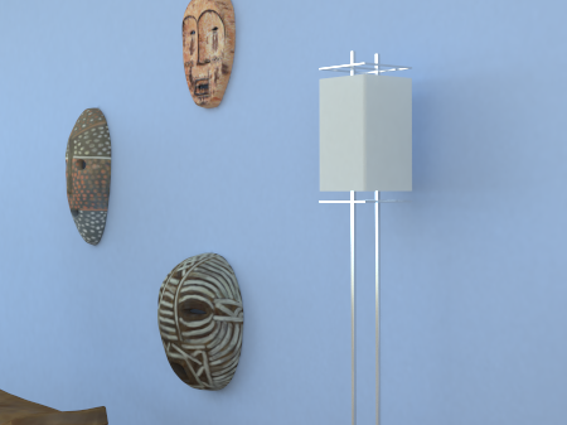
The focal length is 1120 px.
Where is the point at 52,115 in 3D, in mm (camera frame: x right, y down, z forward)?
(-964, -405, 4657)

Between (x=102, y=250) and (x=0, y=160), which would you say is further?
(x=0, y=160)

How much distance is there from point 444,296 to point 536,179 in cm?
43

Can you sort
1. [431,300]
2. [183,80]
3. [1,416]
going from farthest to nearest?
[183,80] → [1,416] → [431,300]

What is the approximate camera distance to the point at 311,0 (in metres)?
3.38

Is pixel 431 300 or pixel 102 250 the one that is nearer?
pixel 431 300

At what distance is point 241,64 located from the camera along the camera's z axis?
366 cm

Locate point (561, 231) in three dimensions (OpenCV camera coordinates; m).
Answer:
(0.67, 0.05, 2.69)

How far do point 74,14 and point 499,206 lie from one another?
2.31 m

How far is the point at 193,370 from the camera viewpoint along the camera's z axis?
3.68 m

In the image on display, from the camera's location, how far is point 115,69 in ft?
14.0

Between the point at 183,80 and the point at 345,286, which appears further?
the point at 183,80

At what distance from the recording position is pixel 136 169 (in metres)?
4.16

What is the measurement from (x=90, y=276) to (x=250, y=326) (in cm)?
103

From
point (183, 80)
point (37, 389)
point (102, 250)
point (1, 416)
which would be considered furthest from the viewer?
point (37, 389)

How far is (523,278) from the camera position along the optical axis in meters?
2.78

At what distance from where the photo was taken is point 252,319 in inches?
143

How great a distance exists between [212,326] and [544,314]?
4.10 ft

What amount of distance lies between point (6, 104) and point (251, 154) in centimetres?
179

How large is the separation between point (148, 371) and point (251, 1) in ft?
4.65

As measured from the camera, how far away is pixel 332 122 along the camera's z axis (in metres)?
2.95

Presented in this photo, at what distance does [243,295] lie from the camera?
3666mm

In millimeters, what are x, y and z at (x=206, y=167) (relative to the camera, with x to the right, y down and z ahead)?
(-265, -155, 3818)
